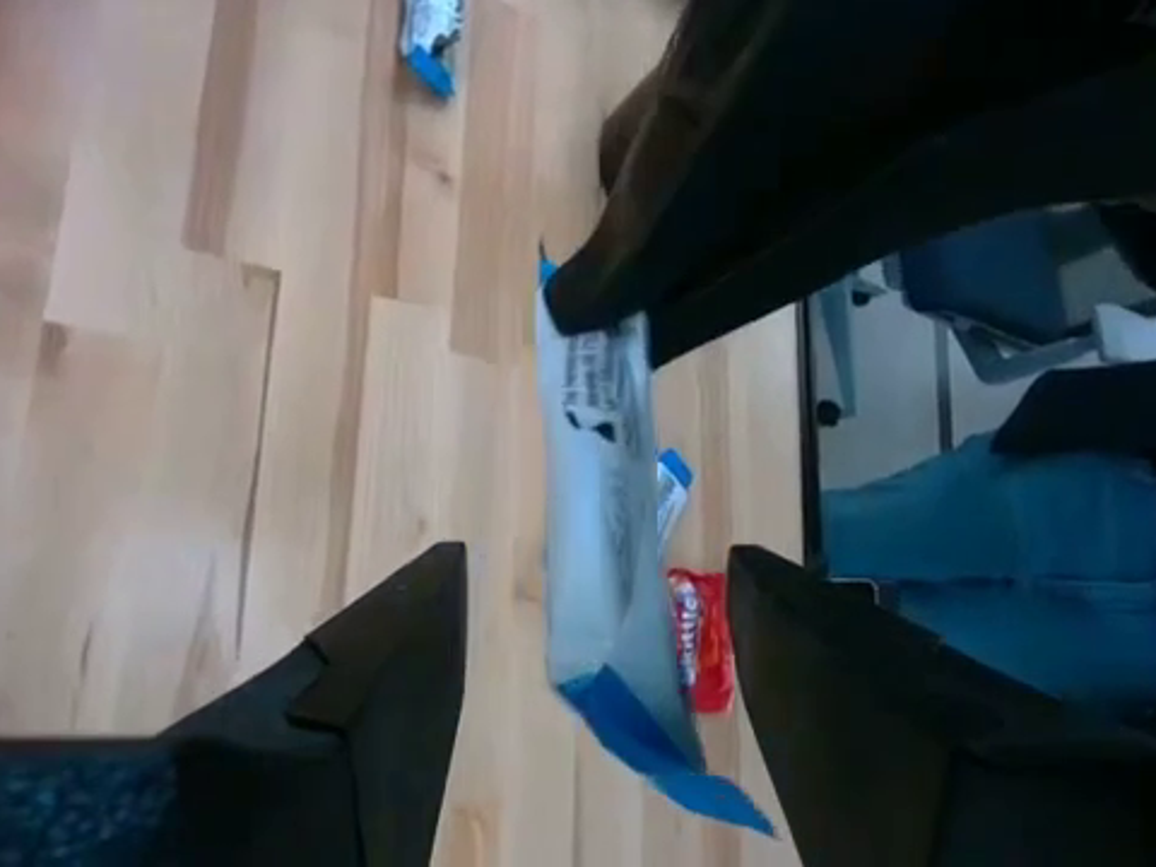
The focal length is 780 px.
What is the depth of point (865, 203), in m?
0.097
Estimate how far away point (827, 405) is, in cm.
185.8
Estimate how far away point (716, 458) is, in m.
0.490
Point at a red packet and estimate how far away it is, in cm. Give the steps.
Location: (697, 586)
Endpoints: (695, 571), (711, 710)
Size in the image = sqrt((711 - 695)^2 + (710 - 571)^2) = 140 px
Real size: about 8.0 cm
Depth = focal length * real size / size in the image = 780 * 8.0 / 140 = 44.6 cm
